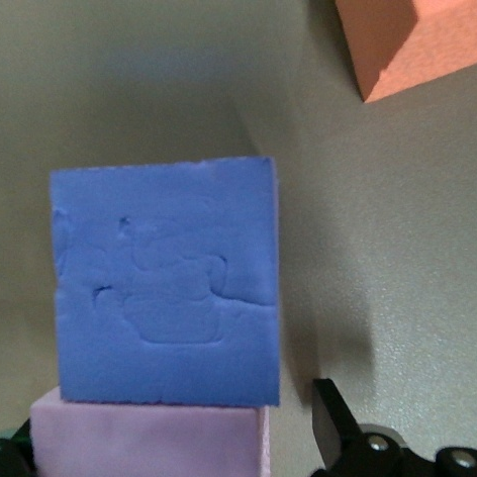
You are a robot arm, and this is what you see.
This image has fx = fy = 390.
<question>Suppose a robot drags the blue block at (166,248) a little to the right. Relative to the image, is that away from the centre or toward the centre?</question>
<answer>toward the centre</answer>
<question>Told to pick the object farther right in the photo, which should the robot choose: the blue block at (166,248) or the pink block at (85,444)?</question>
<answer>the blue block</answer>
